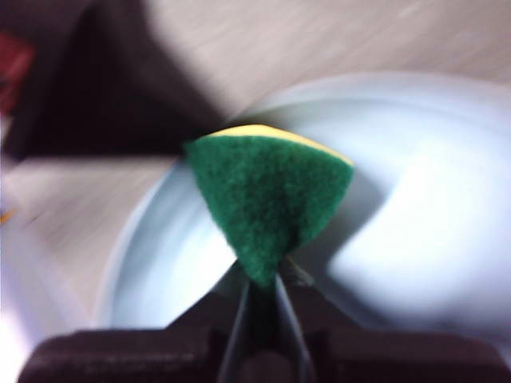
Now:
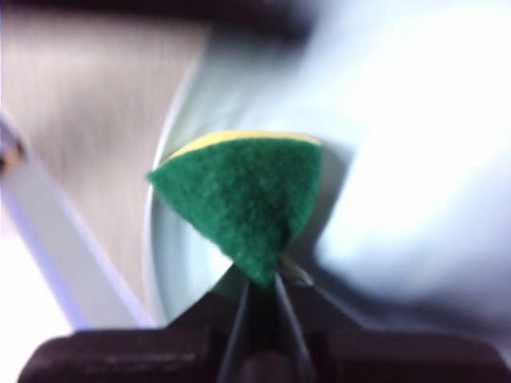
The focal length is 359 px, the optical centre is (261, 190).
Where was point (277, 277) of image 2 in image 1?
on the gripper
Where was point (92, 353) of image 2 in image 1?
on the gripper
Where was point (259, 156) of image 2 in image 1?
moved
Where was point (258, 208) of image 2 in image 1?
moved
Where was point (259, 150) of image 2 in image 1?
moved
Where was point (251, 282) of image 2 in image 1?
on the gripper
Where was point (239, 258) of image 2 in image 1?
moved
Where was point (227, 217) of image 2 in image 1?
moved
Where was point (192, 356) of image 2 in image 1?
on the gripper
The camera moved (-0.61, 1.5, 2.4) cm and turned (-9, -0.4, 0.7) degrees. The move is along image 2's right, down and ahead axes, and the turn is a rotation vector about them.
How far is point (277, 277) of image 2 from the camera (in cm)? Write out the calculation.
In image 1: it moves with the camera, so can't triangulate
Depth by eye ~ 10.6 cm
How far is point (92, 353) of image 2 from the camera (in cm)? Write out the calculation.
In image 1: it moves with the camera, so can't triangulate
Depth by eye ~ 5.3 cm
